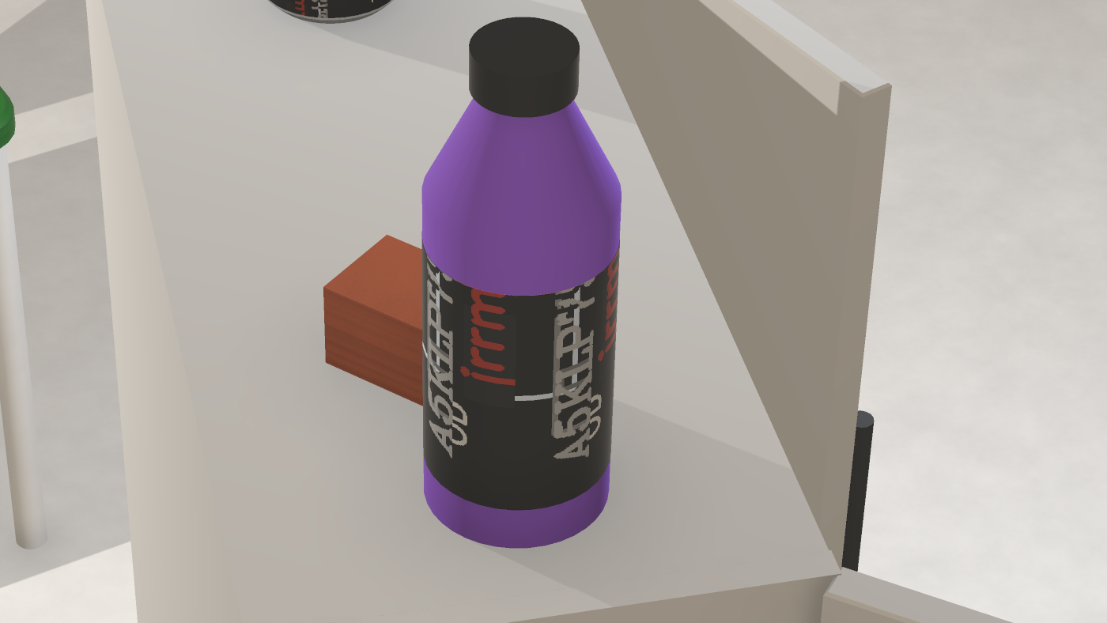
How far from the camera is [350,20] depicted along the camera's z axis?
1139 mm

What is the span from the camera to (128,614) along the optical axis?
2726mm

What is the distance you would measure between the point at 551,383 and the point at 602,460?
0.149ft

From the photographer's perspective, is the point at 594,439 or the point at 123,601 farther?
the point at 123,601

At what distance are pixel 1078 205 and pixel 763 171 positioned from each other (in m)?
2.116

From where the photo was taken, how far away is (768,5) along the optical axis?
45.52 inches

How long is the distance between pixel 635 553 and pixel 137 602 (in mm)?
567

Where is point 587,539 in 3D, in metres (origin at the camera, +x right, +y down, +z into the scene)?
(0.010, 0.067, 0.920)

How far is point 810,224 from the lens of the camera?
1167 millimetres

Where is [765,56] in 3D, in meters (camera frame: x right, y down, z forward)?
(0.078, -0.094, 1.152)

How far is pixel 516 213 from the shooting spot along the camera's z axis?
84.7cm

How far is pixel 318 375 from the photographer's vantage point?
38.51 inches

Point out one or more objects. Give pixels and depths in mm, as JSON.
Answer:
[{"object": "bottle", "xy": [519, 299], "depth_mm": 860}]

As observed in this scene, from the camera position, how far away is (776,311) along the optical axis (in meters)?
1.207

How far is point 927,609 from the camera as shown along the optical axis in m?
0.899

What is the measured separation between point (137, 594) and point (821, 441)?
1.224 ft

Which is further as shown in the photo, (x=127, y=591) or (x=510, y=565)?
(x=127, y=591)

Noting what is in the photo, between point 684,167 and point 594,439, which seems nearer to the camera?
point 594,439
